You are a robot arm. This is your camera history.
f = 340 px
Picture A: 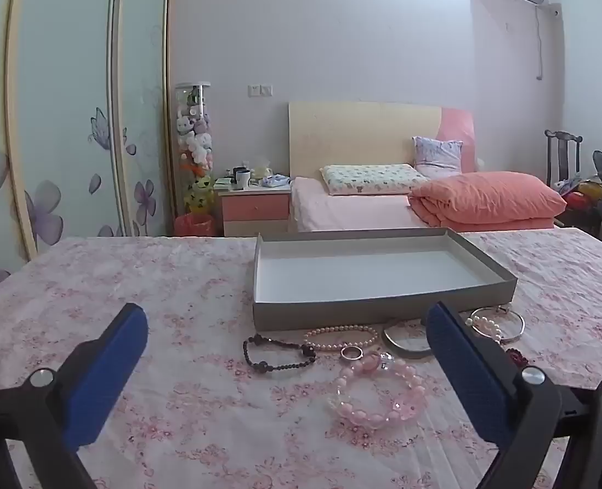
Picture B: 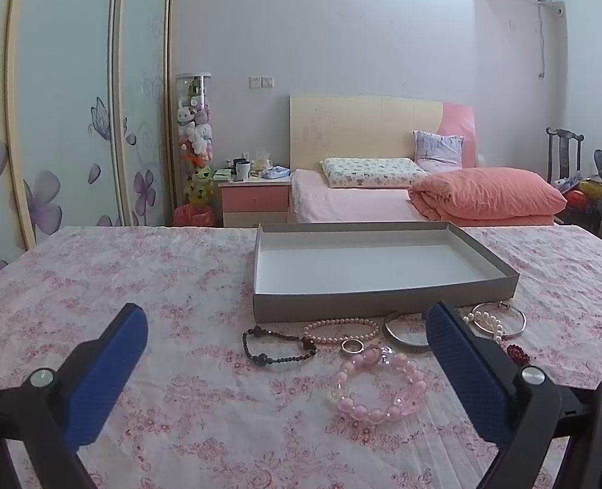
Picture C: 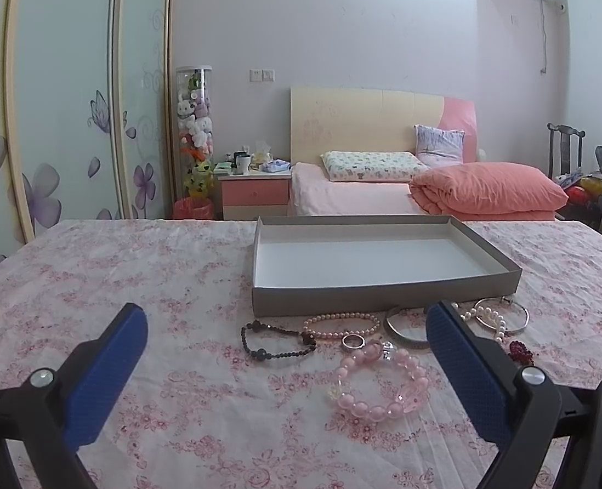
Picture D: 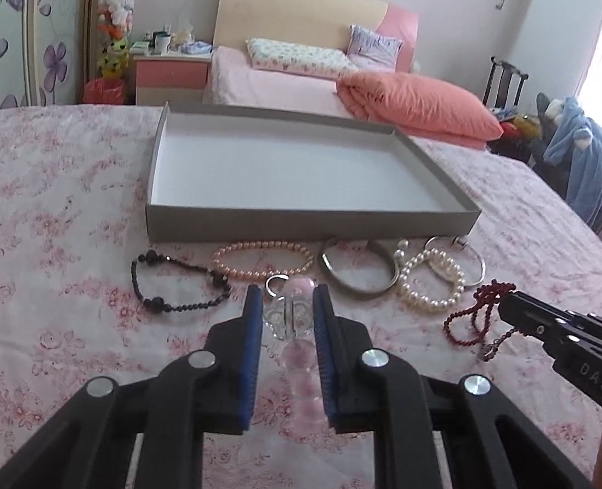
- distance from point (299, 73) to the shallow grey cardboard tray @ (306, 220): 176cm.
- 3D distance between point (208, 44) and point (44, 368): 229cm.
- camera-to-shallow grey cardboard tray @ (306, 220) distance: 26cm.
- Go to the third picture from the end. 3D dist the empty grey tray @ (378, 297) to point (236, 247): 26cm.
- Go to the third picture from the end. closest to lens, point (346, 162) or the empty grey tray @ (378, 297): The empty grey tray @ (378, 297).
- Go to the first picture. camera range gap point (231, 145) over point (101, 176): 100cm.
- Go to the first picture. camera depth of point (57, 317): 33cm.
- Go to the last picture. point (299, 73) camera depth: 175cm.
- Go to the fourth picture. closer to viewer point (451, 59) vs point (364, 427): Point (364, 427).
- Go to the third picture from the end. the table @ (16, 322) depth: 29cm.
